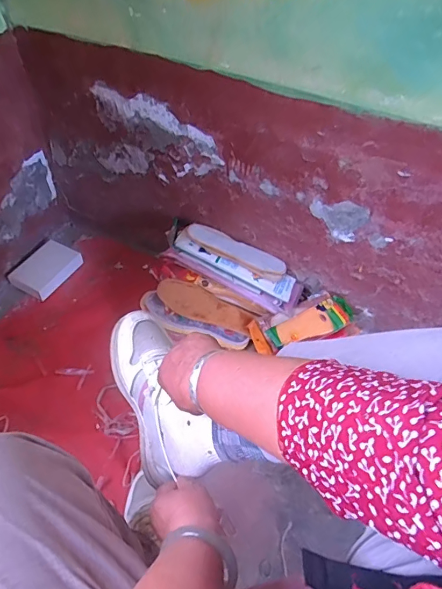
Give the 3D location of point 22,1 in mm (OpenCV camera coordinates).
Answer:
(-373, -552, 809)

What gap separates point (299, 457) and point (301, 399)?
4.0 cm

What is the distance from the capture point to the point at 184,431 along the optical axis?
1.654 feet

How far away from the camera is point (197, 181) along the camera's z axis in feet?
3.081

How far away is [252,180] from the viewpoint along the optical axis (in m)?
0.882

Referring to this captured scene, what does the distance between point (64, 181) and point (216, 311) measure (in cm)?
54.3

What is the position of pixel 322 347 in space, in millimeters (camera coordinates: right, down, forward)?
(106, 55, 448)

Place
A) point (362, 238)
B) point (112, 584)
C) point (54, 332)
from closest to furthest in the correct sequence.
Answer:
point (112, 584)
point (362, 238)
point (54, 332)

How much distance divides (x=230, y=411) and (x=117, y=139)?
2.534 feet

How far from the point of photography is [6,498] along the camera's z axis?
36.1 cm

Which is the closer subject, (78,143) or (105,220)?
(78,143)

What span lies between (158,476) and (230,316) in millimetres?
462

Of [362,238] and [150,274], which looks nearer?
[362,238]

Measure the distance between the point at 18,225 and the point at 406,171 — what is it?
0.878 m

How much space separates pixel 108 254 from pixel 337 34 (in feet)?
2.477

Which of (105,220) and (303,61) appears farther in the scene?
(105,220)

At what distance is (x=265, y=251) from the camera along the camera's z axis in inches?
39.38

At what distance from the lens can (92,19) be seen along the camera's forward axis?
77.7cm

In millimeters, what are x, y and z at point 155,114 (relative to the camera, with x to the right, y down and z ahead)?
(-132, -362, 861)

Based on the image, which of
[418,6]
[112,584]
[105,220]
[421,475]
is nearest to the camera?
[421,475]

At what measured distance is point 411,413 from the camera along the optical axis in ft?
0.801

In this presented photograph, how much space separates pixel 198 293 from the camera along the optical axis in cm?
98.5

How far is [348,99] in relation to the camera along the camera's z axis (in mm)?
702
